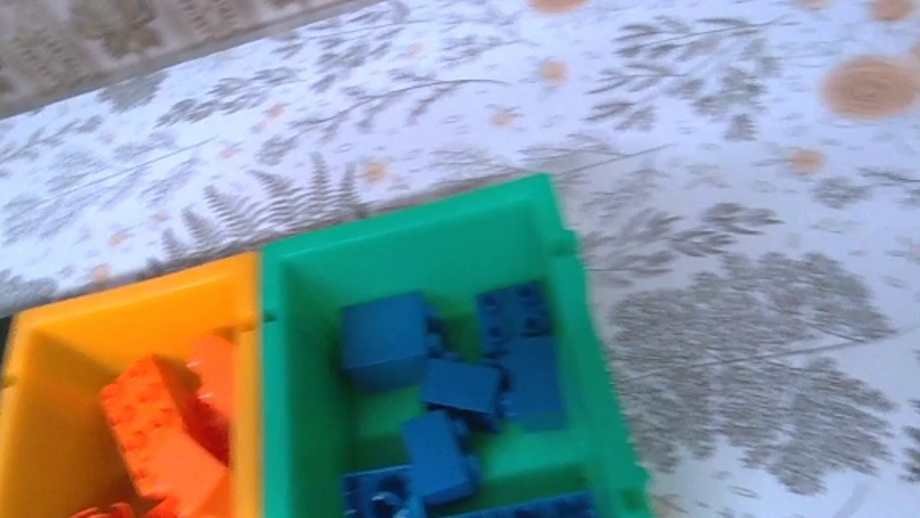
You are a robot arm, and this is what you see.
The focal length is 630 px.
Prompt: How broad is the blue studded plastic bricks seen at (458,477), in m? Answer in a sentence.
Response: Edge to edge, the blue studded plastic bricks seen at (458,477) spans 0.022m.

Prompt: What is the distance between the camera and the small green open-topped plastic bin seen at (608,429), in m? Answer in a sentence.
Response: The small green open-topped plastic bin seen at (608,429) has a depth from the camera of 0.189m.

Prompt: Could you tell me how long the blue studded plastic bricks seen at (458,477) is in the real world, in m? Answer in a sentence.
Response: The real-world length of the blue studded plastic bricks seen at (458,477) comes to approximately 0.035m.

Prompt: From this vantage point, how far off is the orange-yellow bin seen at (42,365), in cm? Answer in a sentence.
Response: The distance between the lens and the orange-yellow bin seen at (42,365) is 27.0cm.

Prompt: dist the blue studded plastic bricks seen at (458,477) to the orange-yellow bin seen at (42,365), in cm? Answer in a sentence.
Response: distance from the blue studded plastic bricks seen at (458,477) to the orange-yellow bin seen at (42,365) is roughly 18.7cm

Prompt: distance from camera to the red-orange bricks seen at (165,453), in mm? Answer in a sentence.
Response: The red-orange bricks seen at (165,453) sits 240mm from the camera.

